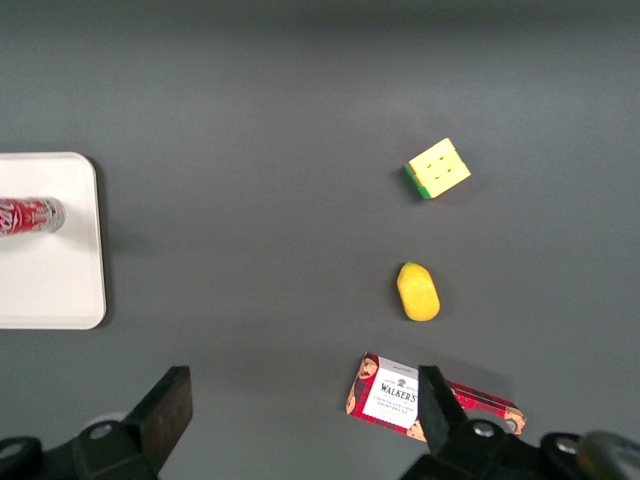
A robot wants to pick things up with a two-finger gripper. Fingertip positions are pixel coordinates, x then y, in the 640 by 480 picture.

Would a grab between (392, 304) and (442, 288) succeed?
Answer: Yes

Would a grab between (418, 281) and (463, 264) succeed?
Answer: No

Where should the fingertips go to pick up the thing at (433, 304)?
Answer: [[392, 297], [438, 284]]

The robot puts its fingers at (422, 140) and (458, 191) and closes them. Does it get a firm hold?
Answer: Yes

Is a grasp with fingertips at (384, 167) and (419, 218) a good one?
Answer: No

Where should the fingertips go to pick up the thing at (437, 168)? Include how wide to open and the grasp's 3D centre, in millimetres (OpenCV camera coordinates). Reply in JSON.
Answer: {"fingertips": [[407, 191], [464, 155]], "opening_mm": 89, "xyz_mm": [150, -91, 521]}

